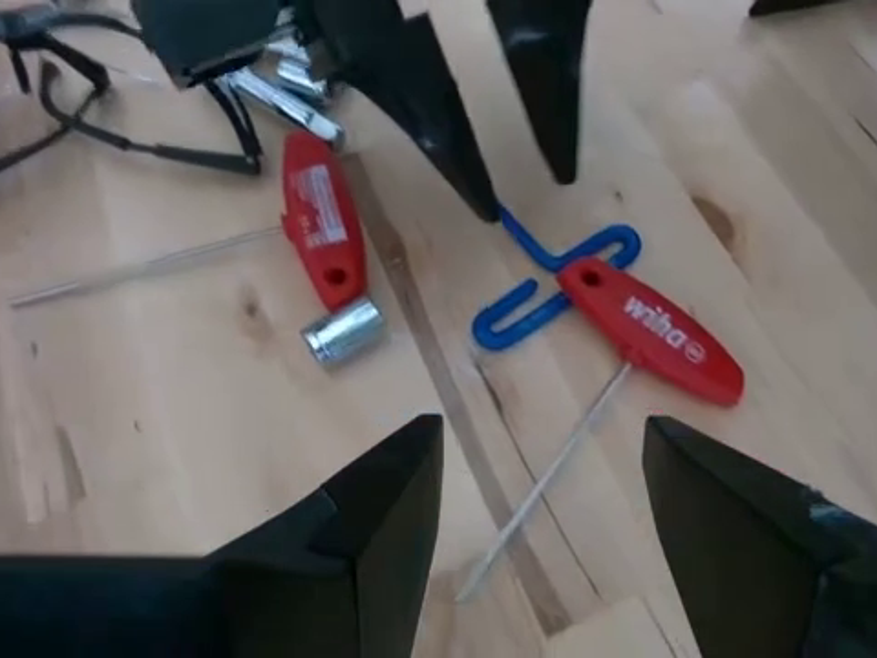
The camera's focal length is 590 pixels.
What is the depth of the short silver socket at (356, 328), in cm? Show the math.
Actual span ≈ 2.6 cm
Edges: (313, 352), (382, 314)
Span in pixels = sqrt((382 - 313)^2 + (352 - 314)^2) = 79 px
Depth = focal length * actual span / span in pixels = 590 * 2.6 / 79 = 19.4 cm
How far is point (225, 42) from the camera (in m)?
0.146
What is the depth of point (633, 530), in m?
0.193
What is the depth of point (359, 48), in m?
0.161
